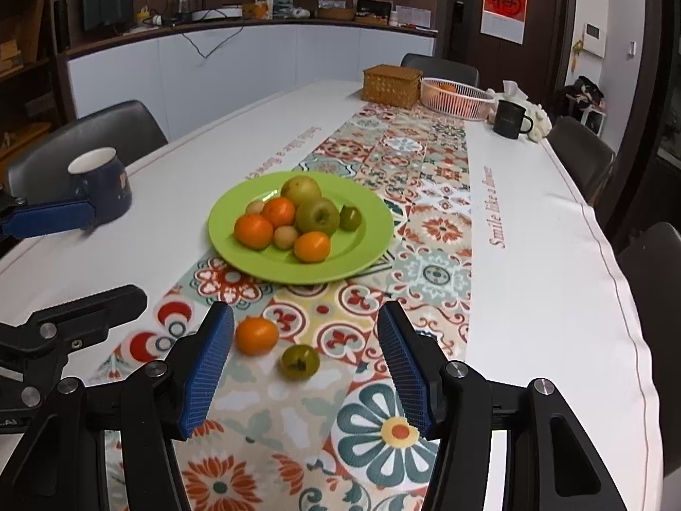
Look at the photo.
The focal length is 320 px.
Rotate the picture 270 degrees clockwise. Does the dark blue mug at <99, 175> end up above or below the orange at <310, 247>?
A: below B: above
A
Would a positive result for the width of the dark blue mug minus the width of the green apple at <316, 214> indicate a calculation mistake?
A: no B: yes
A
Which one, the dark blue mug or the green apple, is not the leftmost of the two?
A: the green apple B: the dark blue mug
A
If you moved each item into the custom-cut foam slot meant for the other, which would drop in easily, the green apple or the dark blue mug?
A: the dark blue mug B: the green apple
B
